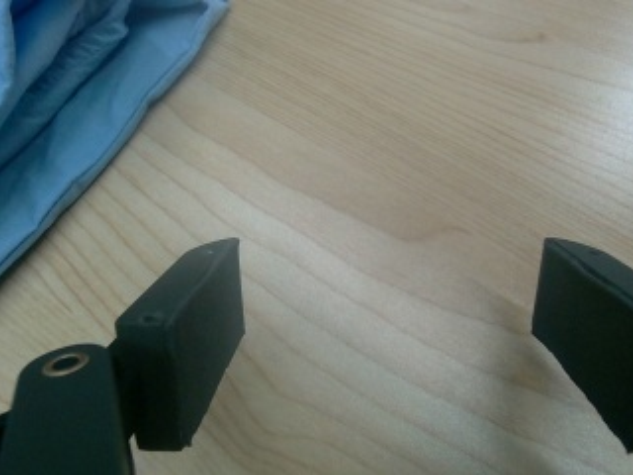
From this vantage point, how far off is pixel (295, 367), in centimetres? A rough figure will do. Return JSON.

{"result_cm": 11}

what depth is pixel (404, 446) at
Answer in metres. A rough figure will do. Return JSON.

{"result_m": 0.10}

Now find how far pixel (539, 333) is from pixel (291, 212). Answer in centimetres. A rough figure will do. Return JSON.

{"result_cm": 8}

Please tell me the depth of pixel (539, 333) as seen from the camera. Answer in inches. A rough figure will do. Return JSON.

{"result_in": 4}

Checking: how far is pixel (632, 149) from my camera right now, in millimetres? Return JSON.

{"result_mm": 131}

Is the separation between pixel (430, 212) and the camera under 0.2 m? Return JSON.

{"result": true}

